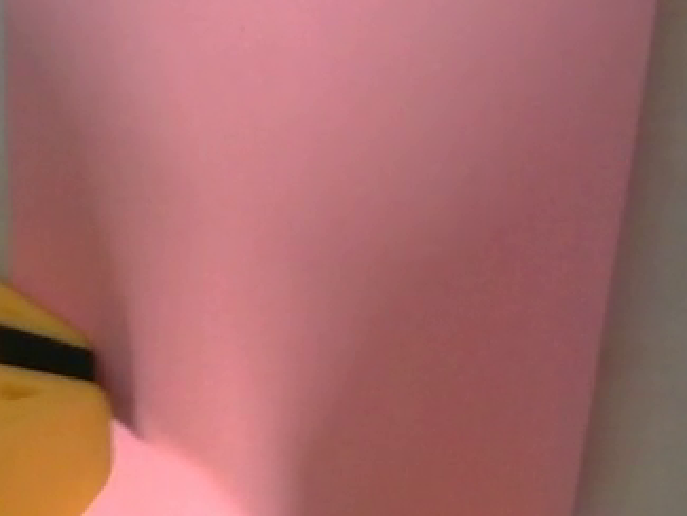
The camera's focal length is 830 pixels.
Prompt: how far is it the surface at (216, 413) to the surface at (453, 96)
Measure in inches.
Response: 2.0 inches

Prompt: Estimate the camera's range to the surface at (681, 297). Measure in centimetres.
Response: 7.9 centimetres

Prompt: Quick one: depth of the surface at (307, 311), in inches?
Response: 3.9 inches

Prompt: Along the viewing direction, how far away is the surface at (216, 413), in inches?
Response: 4.3 inches

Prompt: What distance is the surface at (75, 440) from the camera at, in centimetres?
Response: 10.5 centimetres

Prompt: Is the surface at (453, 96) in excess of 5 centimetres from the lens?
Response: yes

